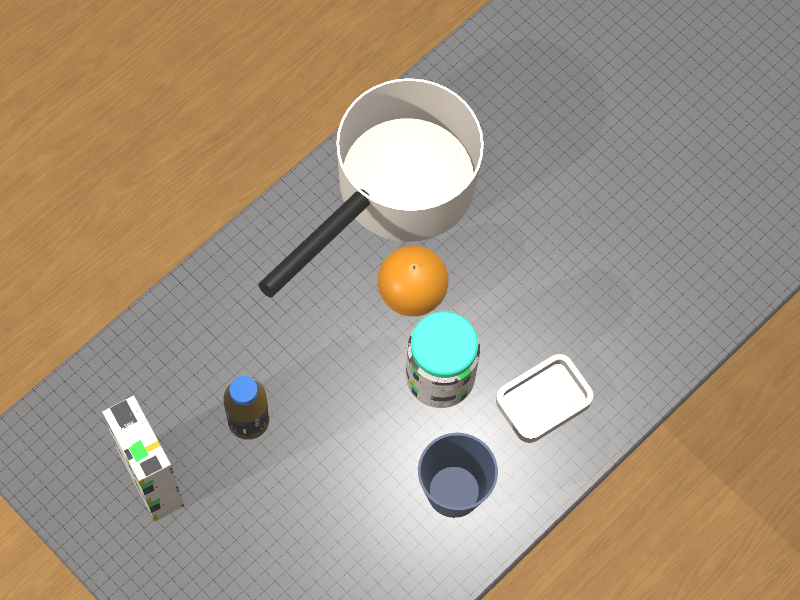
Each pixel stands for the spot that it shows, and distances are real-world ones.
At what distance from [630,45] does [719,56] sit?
0.364 feet

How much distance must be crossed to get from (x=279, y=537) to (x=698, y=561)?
3.166 feet

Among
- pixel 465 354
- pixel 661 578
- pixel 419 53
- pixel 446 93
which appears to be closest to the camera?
pixel 465 354

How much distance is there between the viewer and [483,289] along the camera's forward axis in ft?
7.178

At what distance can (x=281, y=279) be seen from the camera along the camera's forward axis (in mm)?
2057

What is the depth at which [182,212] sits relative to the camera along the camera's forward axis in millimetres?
3019

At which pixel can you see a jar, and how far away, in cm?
(442,359), 203.3 cm

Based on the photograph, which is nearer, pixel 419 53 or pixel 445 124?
pixel 445 124

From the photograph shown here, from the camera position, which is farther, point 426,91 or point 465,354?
point 426,91

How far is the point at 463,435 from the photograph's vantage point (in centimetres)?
203.6

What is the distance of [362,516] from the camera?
208.3 cm

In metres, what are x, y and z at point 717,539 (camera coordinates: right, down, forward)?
(0.484, 0.365, 2.840)

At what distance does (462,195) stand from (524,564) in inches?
33.89

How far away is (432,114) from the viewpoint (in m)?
2.243

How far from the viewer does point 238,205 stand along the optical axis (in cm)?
302.6

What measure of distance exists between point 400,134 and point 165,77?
0.955 meters

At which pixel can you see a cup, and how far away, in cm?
(457, 473), 210.0 cm

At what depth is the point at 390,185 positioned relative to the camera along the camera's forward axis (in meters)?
2.230

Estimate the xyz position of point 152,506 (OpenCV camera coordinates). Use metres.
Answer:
(-0.269, 0.224, 2.023)
